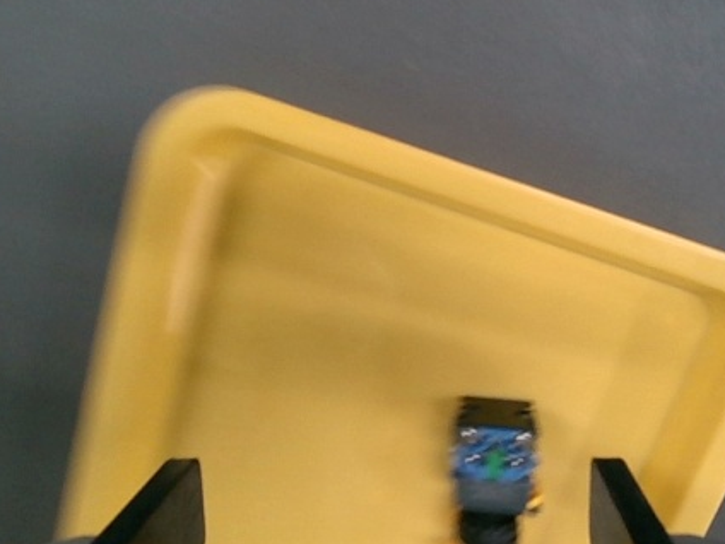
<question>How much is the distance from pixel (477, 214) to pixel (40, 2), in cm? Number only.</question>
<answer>20.8</answer>
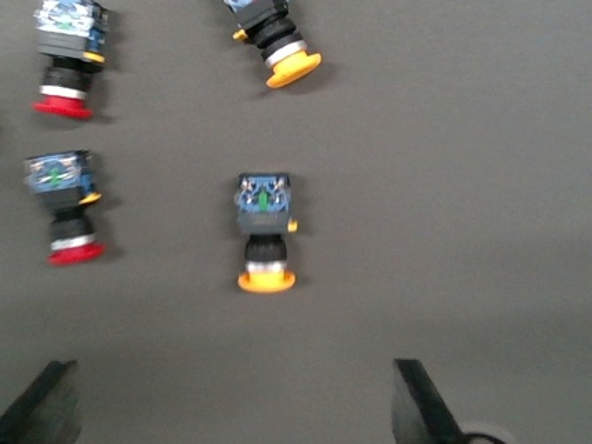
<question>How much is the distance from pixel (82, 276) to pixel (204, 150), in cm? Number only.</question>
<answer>13.4</answer>
